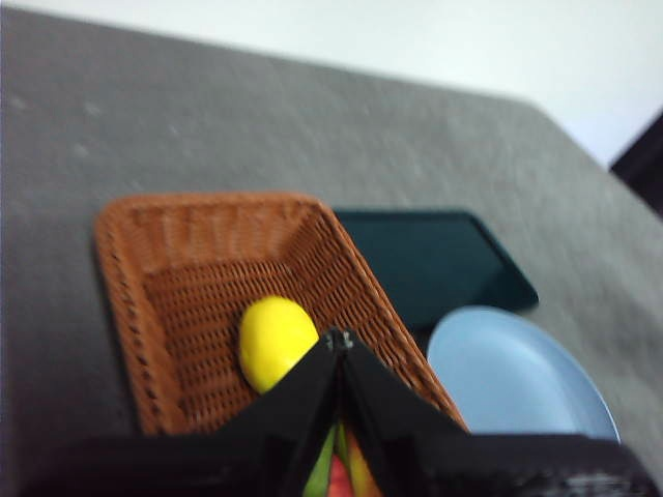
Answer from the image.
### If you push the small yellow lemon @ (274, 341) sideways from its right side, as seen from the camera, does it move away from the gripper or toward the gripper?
Away from the gripper.

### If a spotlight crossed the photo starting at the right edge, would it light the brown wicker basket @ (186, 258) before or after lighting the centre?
After.

